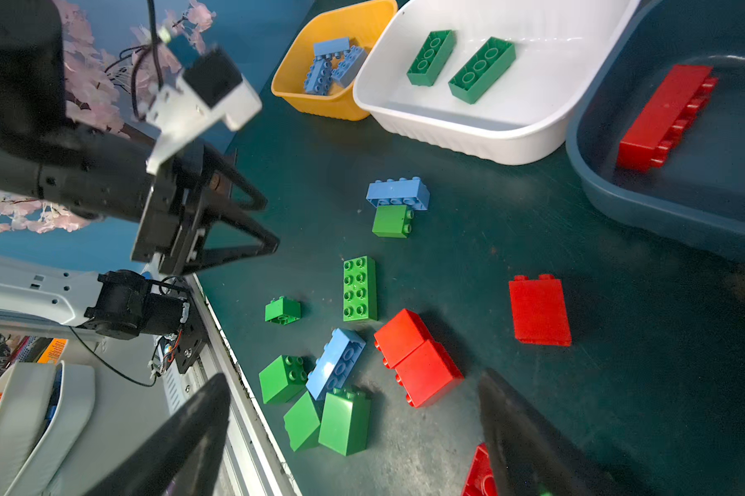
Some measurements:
**Question:** With y measured upward from the image's bottom edge, which of the green lego at pixel <487, 64> or the long red lego at pixel <404, 333> comes first when sorting by y descending?
**Answer:** the green lego

**Question:** If the next step is backing off from the green lego at pixel <487, 64>, which way, right or left in the camera image, should the gripper head?
**Answer:** left

**Question:** If the gripper shifted slightly left, as seen from its camera, would its distance to the long red lego at pixel <404, 333> become smaller or larger?
**Answer:** larger

